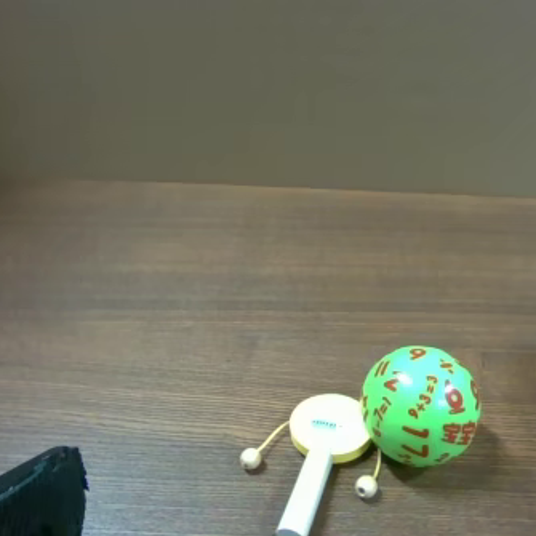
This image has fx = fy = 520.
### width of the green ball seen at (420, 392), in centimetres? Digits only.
6.1

